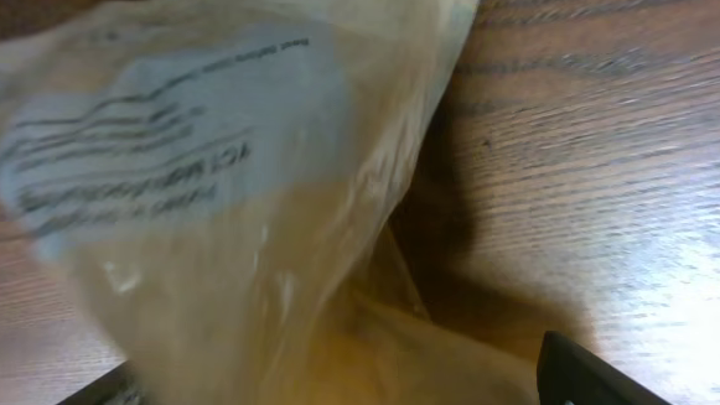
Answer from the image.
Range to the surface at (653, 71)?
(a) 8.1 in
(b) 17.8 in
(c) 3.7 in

c

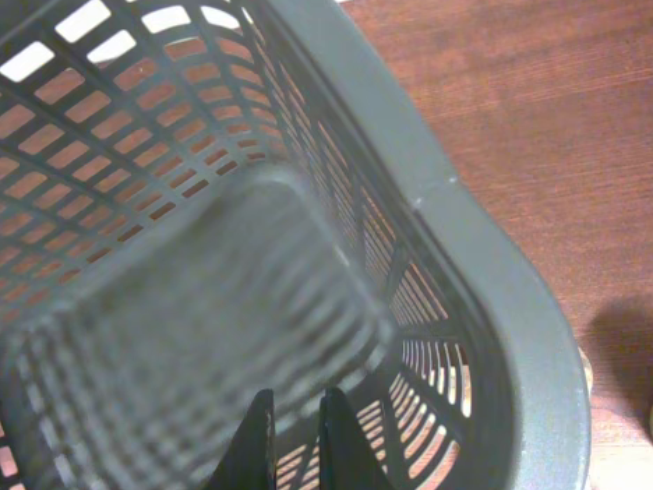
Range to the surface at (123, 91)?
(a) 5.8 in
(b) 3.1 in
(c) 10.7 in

c

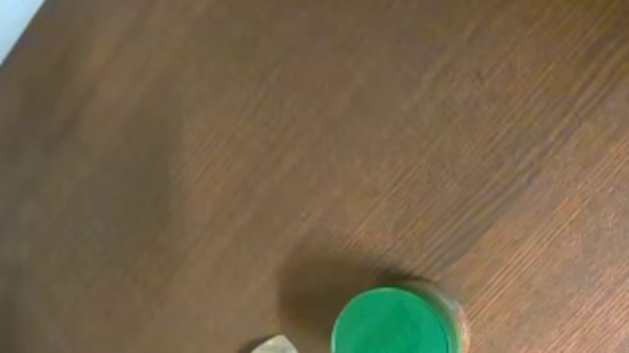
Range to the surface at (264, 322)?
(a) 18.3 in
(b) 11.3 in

a

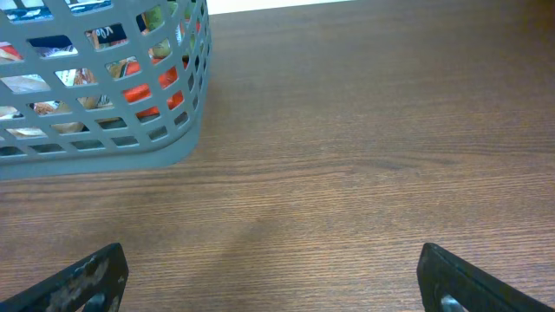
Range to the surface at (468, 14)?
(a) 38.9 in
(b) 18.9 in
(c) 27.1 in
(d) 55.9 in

b

